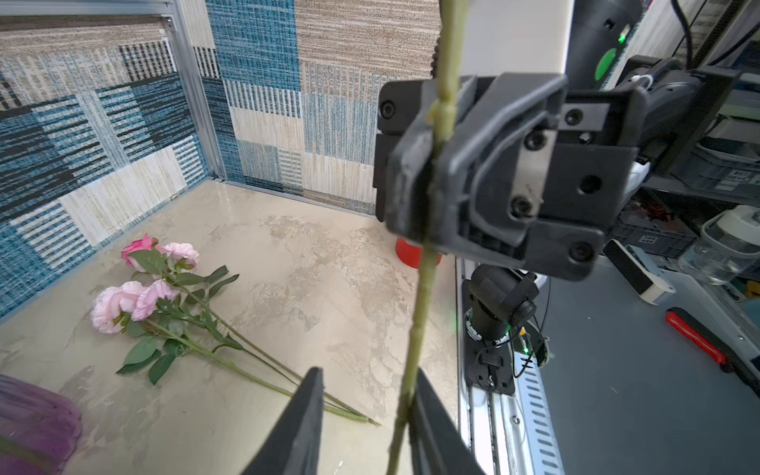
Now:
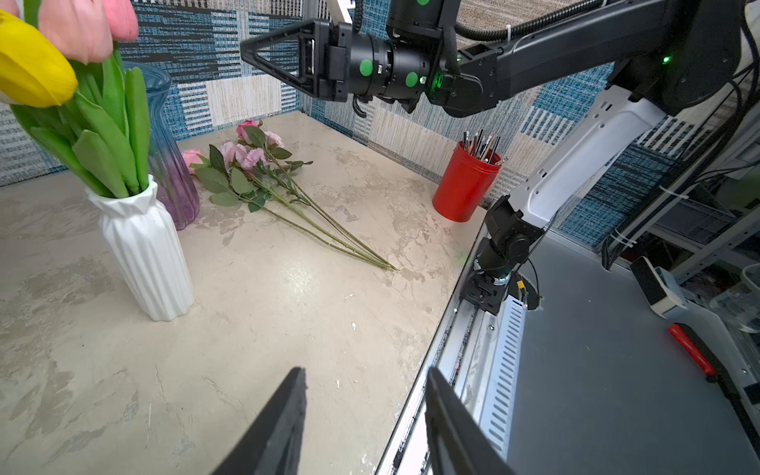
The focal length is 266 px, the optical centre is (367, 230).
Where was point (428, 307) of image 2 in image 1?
hidden
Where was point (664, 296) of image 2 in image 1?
[650, 283]
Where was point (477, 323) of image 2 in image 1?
[498, 418]
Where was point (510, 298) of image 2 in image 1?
[517, 357]
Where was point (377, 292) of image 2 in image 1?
[372, 437]
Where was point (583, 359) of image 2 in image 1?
[616, 410]
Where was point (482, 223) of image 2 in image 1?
[456, 259]
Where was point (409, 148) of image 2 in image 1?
[351, 188]
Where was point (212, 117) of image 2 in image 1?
[87, 237]
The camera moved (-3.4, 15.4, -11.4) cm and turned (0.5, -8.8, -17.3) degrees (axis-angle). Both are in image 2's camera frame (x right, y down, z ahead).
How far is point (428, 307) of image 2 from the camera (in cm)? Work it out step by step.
Same point in image 1: hidden, so can't triangulate
Depth by eye ≈ 45.9 cm
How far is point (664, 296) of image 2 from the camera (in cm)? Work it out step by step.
Same point in image 1: (650, 283)
Lens distortion: small
Corrected for the turn = (650, 283) rotated by (-0.5, 8.8, 17.3) degrees = (718, 402)
Parallax in y = 402 - 296 = 106 px
Pixels from centre = 402 - 230 = 172 px
Depth = (focal length × move down - pixels from centre × move ahead) / parallax = (266 × 15.4 - 172 × (-11.4)) / 106 = (4096.4 - (-1960.8)) / 106 = 6057.2 / 106 = 57.1 cm
